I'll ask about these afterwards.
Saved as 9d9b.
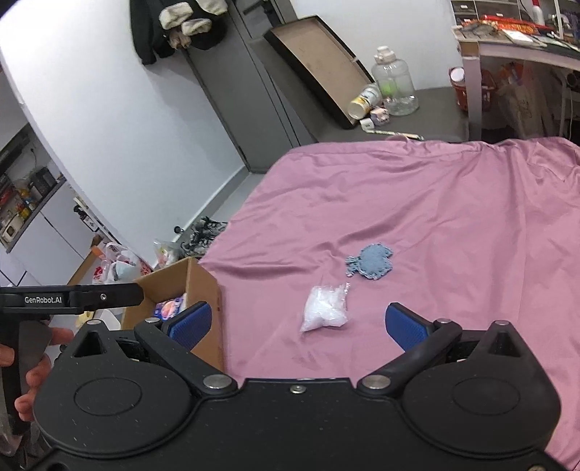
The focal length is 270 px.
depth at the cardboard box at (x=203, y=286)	16.3 inches
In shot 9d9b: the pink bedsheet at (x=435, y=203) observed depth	15.8 inches
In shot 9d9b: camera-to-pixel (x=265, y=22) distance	35.7 inches
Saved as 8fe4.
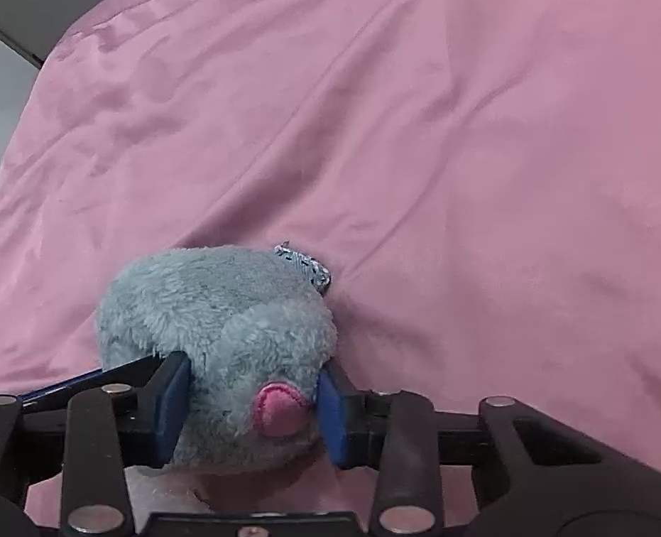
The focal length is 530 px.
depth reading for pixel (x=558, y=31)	7.7 inches
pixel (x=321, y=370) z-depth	5.3 inches
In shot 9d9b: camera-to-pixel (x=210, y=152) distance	61.4 inches
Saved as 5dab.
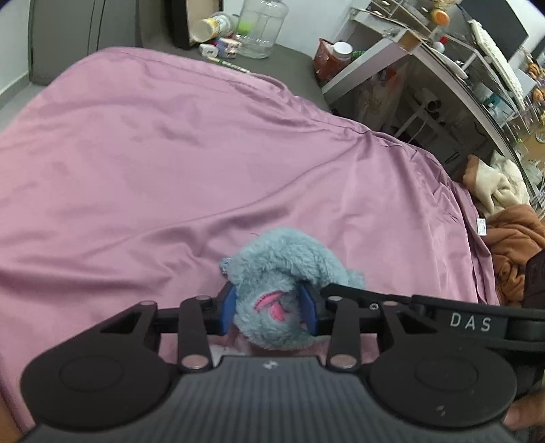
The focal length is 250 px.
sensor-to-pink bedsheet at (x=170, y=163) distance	9.0 inches
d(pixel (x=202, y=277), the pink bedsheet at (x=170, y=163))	4.6 inches
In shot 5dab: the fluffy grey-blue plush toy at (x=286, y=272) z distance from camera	5.6 inches
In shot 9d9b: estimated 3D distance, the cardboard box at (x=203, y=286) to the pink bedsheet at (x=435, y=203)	15.8 inches
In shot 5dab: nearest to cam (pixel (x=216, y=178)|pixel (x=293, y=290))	Pixel (x=293, y=290)
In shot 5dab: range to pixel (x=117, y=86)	9.8 inches
